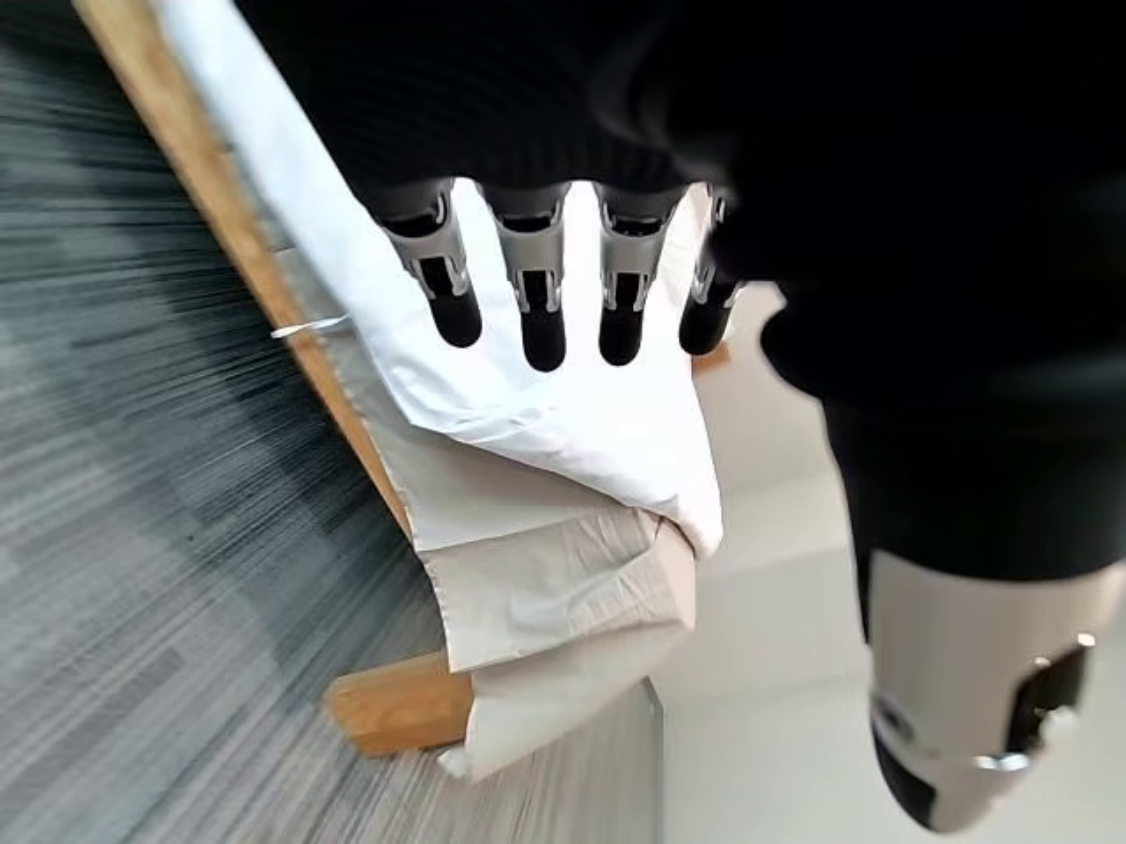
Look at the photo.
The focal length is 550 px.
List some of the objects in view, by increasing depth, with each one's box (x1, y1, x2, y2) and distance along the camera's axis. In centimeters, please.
- white bed sheet: [155, 0, 721, 779]; 61.1 cm
- wooden bed frame: [74, 0, 730, 756]; 75.3 cm

